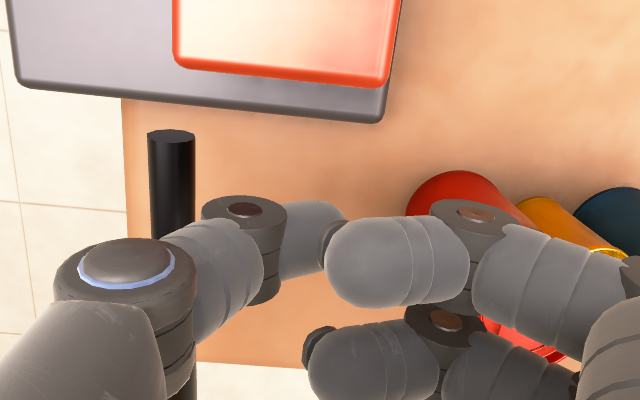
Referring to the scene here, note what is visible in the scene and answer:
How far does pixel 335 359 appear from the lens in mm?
107

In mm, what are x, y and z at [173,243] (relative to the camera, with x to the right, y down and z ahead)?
(-34, 10, 106)

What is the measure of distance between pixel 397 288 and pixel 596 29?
19.2cm

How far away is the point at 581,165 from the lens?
24.0 cm

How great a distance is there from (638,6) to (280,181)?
0.616 feet

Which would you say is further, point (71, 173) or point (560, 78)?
point (71, 173)

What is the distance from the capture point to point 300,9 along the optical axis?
138 millimetres

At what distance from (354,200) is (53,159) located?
39.65 inches

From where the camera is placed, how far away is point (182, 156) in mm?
151

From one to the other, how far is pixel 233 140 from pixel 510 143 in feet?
0.463

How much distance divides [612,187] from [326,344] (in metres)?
0.209

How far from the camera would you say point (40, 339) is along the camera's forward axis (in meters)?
0.071

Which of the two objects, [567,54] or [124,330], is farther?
[567,54]

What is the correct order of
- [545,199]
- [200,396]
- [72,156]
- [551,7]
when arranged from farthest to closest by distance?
1. [200,396]
2. [72,156]
3. [545,199]
4. [551,7]

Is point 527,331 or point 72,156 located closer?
point 527,331

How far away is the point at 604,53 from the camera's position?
0.720 feet

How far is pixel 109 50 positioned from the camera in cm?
18.8

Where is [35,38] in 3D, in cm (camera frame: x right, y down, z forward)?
(-11.5, -6.5, 18.6)

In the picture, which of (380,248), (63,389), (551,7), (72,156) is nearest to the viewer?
(63,389)

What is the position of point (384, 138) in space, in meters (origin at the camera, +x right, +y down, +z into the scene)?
(0.033, -0.031, 0.233)

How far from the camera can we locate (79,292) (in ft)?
0.275

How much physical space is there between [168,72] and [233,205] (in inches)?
3.55

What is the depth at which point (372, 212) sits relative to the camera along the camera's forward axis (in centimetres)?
24.8
